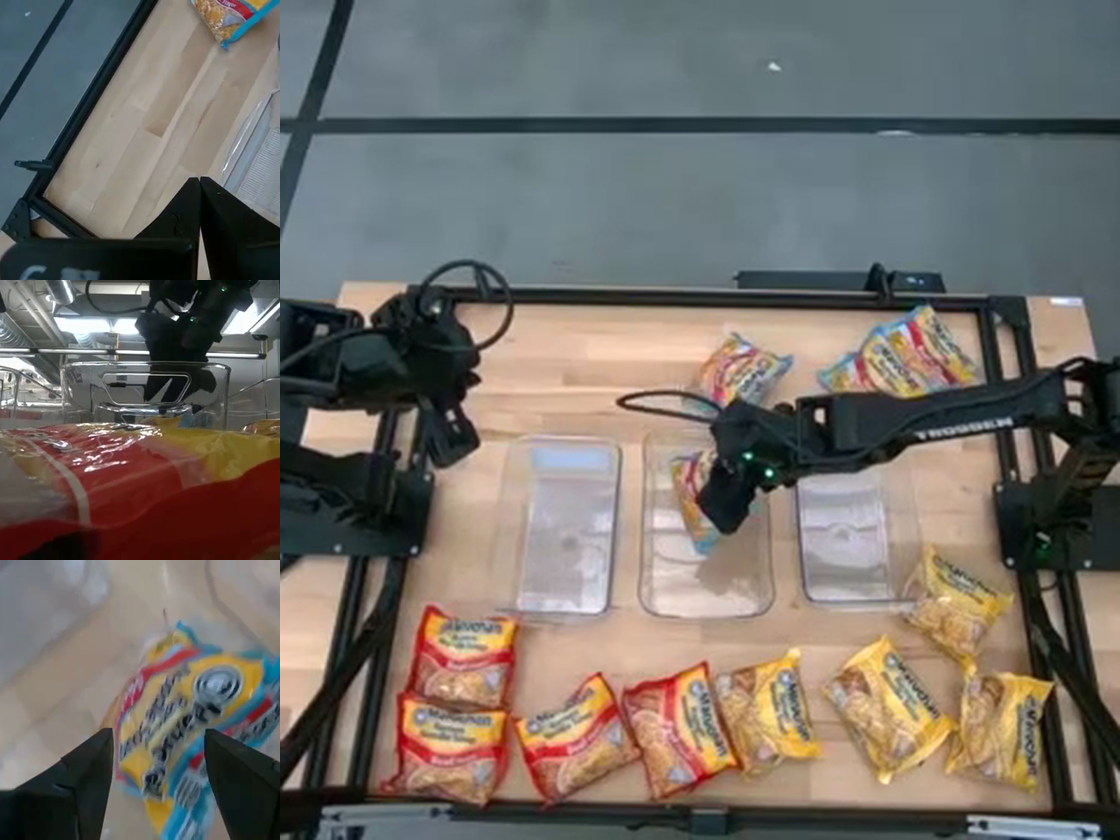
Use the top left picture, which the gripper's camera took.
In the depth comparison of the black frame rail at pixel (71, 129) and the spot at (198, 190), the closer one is the spot at (198, 190).
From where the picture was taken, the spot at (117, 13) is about 154.6 centimeters away.
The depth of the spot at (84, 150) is 46.0 centimeters.
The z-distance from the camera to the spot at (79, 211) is 43.5 centimeters.
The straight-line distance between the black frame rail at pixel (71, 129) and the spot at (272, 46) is 36.9 centimeters.
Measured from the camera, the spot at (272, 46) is 38.8 centimeters away.
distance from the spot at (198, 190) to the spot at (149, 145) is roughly 33.3 centimeters
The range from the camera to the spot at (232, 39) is 40.4 centimeters.
